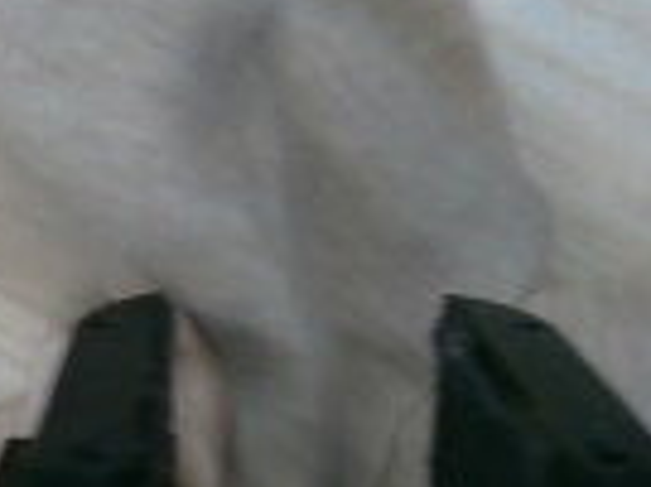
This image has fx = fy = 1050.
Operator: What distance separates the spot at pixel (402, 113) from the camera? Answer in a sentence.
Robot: From the viewpoint of this photo, the spot at pixel (402, 113) is 122 millimeters away.
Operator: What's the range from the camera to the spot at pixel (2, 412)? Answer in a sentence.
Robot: The spot at pixel (2, 412) appears at a camera distance of 140 millimeters.
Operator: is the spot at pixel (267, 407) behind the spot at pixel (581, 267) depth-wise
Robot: Nope.
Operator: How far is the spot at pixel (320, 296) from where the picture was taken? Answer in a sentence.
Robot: By my estimate, the spot at pixel (320, 296) is 125 millimeters from the camera.
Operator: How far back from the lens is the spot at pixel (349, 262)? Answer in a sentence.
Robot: From where the picture was taken, the spot at pixel (349, 262) is about 127 millimeters away.
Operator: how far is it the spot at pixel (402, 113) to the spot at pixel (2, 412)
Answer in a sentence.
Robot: The spot at pixel (402, 113) and the spot at pixel (2, 412) sit about 68 millimeters from each other.
